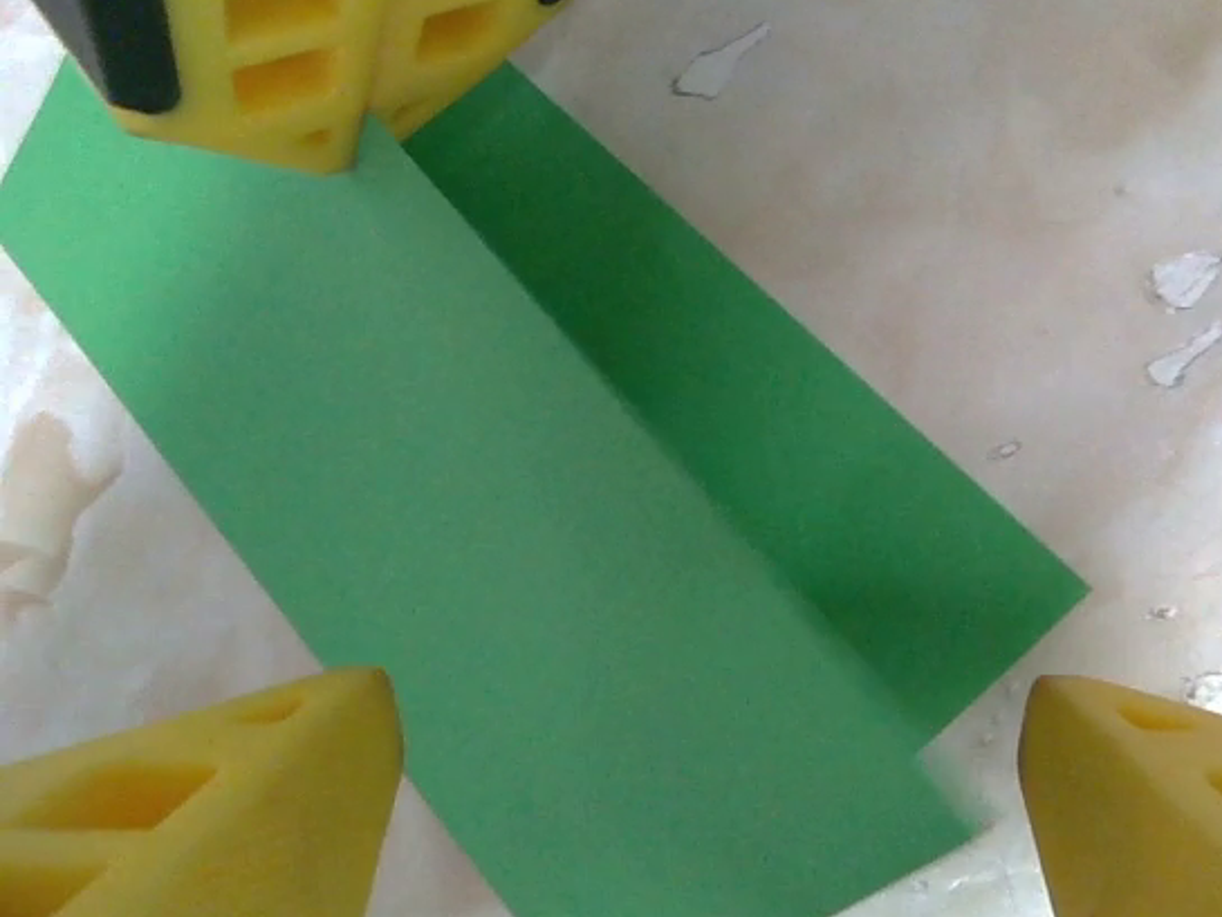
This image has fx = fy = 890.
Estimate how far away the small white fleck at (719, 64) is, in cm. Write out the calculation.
True size ≈ 1.4 cm
Edges: (689, 95), (758, 25)
Apparent size = √((758 - 689)² + (95 - 25)²) = 98 px
Depth = focal length × true size / apparent size = 890 × 1.4 / 98 = 12.7 cm
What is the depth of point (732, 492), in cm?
13.3
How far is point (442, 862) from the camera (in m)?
0.150
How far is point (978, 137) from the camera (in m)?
0.122
